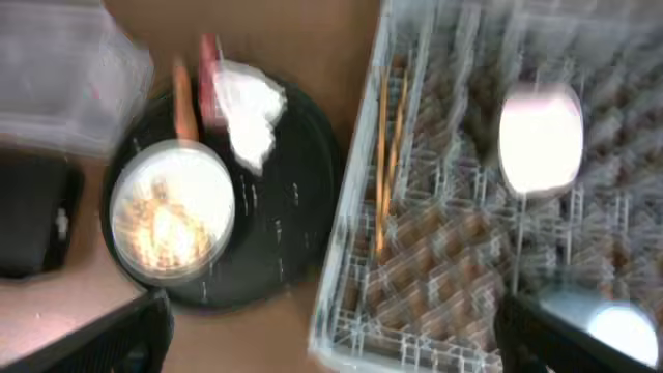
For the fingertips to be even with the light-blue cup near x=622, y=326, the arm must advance 16.5 centimetres.
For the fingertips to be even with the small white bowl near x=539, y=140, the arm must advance 26.7 centimetres.
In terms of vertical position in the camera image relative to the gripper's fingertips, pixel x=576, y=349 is further down.
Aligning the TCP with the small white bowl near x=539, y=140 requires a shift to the right.
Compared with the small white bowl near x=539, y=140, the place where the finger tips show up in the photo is lower.
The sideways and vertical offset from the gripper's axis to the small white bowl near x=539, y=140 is 21.9 centimetres right and 3.1 centimetres down.
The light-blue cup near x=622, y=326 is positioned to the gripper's right.
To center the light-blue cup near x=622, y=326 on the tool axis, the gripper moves 28.1 centimetres right and 18.5 centimetres down.
